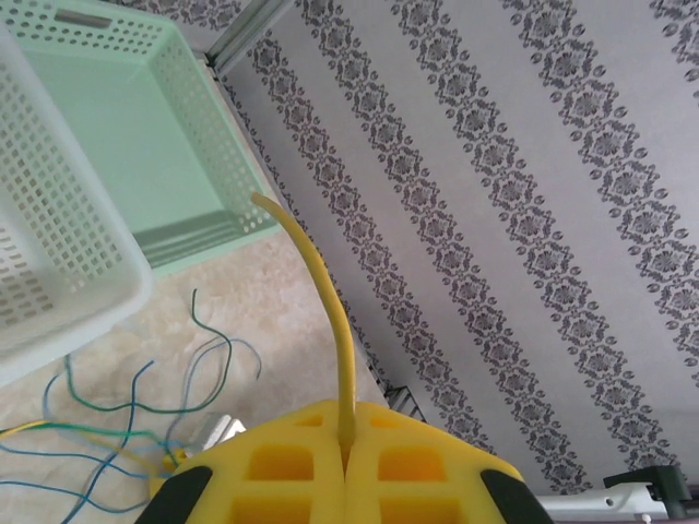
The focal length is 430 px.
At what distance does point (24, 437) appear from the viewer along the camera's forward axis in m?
0.368

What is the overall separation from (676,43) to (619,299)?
1.093 ft

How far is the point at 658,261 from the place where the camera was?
580 millimetres

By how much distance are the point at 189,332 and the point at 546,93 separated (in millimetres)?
570

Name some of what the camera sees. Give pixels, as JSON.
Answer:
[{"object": "yellow cable", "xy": [338, 314]}]

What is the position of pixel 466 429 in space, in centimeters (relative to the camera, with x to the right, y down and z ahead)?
(23.4, 30.8, 80.3)

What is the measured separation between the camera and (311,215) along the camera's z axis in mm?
831

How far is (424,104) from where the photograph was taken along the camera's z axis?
26.40 inches

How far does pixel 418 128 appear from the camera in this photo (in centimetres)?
68.5

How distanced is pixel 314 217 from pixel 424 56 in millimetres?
340

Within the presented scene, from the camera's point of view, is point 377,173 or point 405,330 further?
point 405,330

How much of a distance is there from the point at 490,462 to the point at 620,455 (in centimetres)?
79.6

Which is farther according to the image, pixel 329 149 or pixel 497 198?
pixel 329 149

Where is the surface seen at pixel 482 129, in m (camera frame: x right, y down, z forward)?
(0.209, -0.203, 0.639)

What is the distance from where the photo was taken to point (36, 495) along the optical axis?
0.359 metres

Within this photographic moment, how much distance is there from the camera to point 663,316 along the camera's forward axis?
596mm

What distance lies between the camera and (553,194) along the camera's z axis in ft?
2.031

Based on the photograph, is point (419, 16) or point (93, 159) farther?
point (419, 16)
